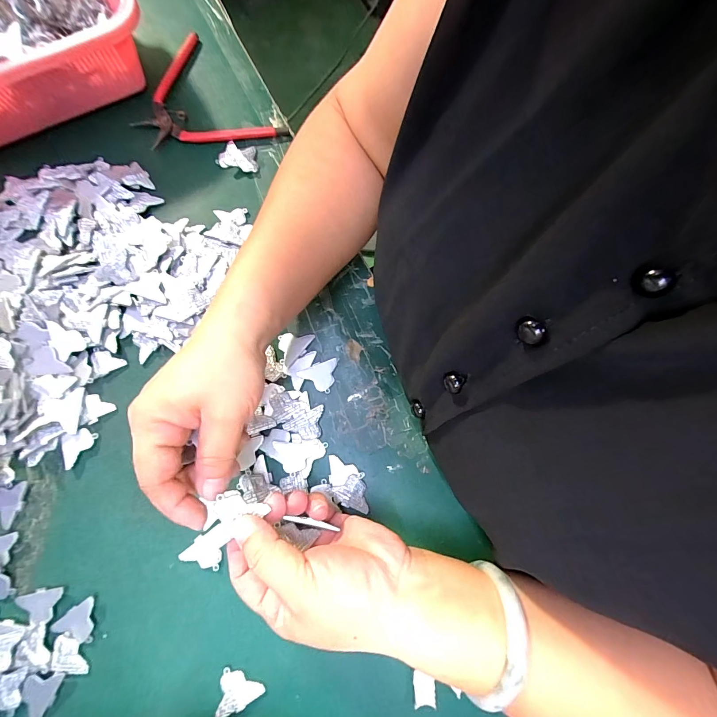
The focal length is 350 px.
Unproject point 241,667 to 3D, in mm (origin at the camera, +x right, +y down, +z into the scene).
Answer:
(-84, 221, 249)

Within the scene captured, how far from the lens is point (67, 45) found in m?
0.285

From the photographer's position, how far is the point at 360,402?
0.964ft

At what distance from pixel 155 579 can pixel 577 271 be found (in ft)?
1.087

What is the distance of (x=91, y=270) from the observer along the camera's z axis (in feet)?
0.993

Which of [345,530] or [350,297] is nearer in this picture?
[345,530]

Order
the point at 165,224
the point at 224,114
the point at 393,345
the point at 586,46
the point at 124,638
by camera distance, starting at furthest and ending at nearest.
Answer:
the point at 224,114 > the point at 165,224 > the point at 124,638 > the point at 393,345 > the point at 586,46

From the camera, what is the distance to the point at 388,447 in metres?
0.286

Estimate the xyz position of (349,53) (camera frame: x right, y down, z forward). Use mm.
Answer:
(-20, -667, 762)

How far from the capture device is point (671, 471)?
0.391 feet

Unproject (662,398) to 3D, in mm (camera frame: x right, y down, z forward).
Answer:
(102, 13, 117)

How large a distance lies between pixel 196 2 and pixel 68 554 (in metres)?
0.546

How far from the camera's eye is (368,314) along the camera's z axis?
31.3 cm

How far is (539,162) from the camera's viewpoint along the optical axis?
0.135 m

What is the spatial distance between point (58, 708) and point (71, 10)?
1.832 ft

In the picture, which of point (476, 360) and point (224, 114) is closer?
point (476, 360)

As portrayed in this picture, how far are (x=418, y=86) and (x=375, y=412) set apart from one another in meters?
0.217

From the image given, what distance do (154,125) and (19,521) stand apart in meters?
0.368

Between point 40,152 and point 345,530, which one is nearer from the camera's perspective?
point 345,530

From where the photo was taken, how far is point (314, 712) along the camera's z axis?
0.242m

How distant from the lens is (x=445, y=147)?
169 mm

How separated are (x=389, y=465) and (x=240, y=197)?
28.3 centimetres

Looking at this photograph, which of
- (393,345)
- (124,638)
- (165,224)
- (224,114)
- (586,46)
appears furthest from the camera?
(224,114)
